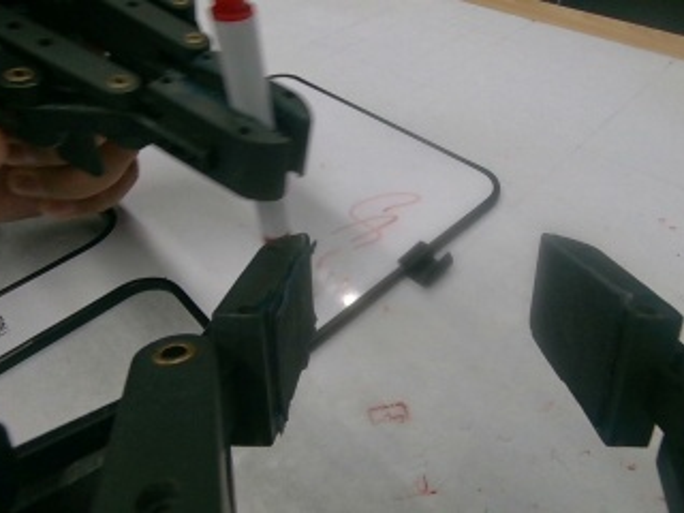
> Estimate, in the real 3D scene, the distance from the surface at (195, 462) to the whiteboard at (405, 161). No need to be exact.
9 inches.
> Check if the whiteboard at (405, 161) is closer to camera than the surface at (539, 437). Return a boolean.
False
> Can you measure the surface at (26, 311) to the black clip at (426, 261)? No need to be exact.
7 inches.
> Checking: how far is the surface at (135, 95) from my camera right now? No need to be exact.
5 inches.
